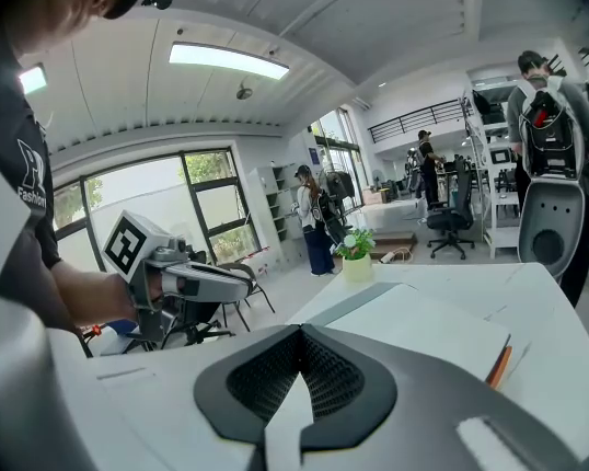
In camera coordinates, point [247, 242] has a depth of three hundred twenty-nine centimetres.
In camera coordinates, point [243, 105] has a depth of two hundred twenty-eight centimetres.
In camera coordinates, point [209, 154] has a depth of two hundred seventy-eight centimetres.
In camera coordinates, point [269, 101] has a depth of two hundred thirty-six centimetres.
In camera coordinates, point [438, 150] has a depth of five hundred twenty-nine centimetres.
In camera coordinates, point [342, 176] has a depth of four hundred twenty-five centimetres.
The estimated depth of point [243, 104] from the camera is two hundred twenty-five centimetres.
